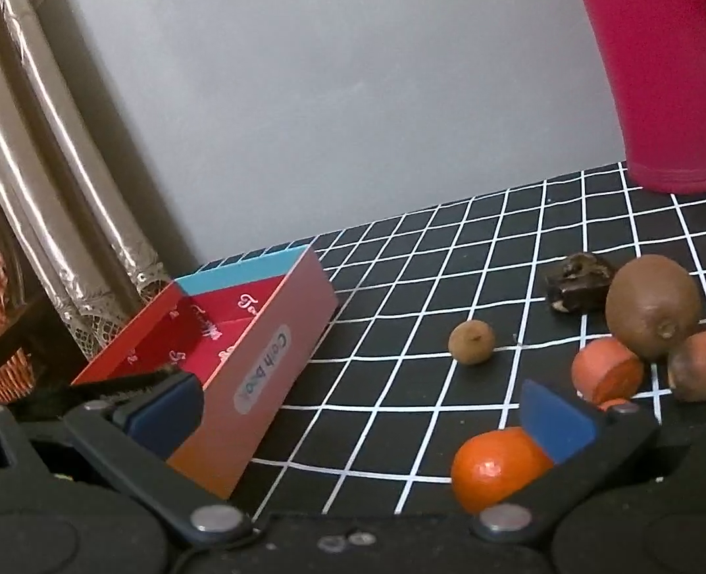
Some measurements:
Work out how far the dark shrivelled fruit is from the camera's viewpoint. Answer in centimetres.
26.3 cm

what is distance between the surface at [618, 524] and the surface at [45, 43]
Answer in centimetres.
83.8 cm

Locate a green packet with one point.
No green packet in this image

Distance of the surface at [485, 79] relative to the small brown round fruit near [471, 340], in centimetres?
31.2 cm

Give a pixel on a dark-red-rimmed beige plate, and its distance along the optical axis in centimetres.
No dark-red-rimmed beige plate in view

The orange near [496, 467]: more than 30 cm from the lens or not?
No

